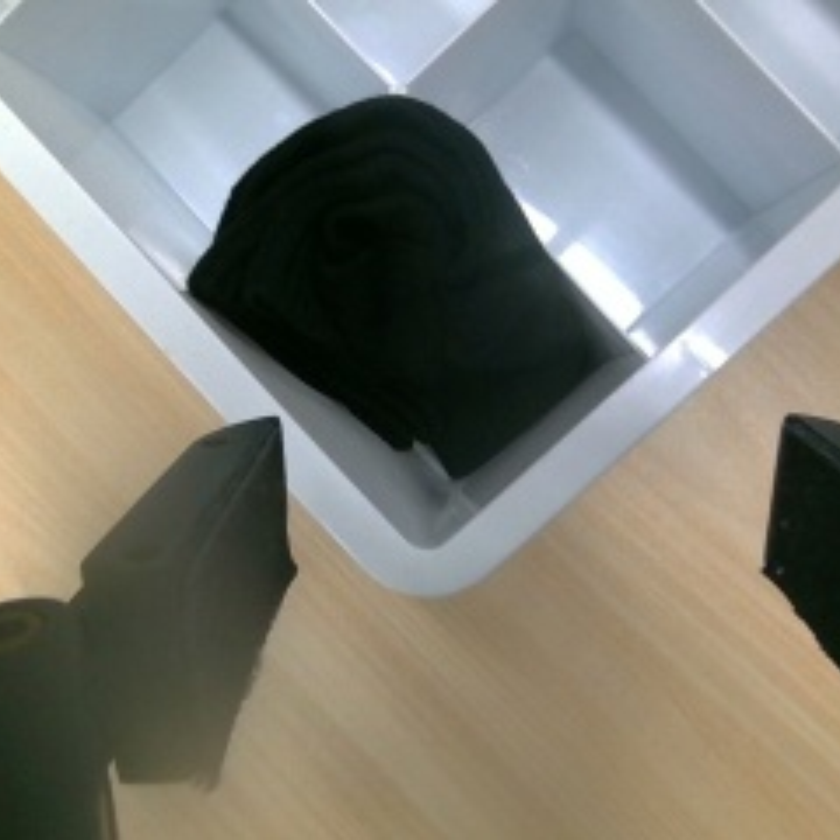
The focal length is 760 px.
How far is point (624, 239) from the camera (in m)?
0.211
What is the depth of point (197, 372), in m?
0.138
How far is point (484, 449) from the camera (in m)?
0.195
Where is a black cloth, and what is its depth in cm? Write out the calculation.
Pixel: (376, 271)
Edge pixels: (309, 381), (505, 186)
Size in the image = sqrt((505 - 309)**2 + (381 - 186)**2) = 276 px
Physical size ~ 5.8 cm
Depth = focal length * physical size / size in the image = 760 * 5.8 / 276 = 16.0 cm
